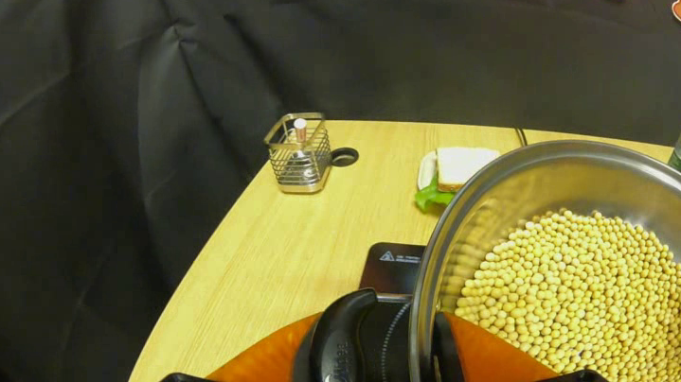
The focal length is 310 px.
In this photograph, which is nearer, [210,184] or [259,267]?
[259,267]

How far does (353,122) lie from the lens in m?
0.68

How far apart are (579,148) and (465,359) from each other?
0.582 feet

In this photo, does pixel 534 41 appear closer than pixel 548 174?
No

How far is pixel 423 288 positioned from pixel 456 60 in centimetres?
53.3

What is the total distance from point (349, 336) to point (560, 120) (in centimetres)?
64.0

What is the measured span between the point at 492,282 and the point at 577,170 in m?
0.11

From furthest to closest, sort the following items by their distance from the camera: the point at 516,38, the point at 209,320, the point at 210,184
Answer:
the point at 210,184 → the point at 516,38 → the point at 209,320

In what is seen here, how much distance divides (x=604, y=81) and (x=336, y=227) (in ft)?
1.99

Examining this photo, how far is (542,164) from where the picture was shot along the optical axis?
169 millimetres

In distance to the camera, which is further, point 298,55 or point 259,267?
point 298,55

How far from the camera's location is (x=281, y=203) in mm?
486

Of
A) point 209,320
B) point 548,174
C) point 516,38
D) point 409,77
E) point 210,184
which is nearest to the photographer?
point 548,174

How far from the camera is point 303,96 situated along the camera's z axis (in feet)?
2.20

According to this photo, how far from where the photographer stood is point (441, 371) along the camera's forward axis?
8.6 cm

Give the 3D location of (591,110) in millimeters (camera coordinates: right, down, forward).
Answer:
(516, -188, 447)

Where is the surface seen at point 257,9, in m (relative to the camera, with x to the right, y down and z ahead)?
(-0.194, -0.438, 0.528)

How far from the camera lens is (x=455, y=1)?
1.340ft

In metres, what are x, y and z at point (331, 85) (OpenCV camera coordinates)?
(-0.023, -0.261, 0.627)

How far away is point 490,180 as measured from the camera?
0.16 m

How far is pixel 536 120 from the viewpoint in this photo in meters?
0.52

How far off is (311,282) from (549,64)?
1.931 ft

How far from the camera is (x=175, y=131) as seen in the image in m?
0.63
